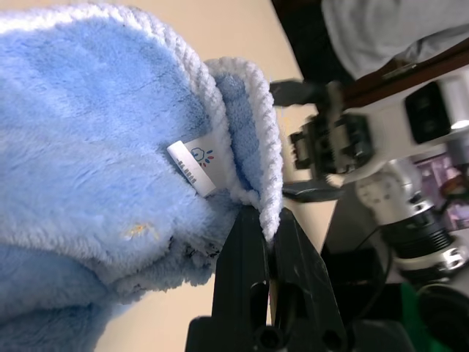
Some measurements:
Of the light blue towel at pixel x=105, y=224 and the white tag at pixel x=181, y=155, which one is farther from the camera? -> the white tag
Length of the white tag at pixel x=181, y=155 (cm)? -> ~2.7 cm
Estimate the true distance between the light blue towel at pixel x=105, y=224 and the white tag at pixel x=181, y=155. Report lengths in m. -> ~0.043 m
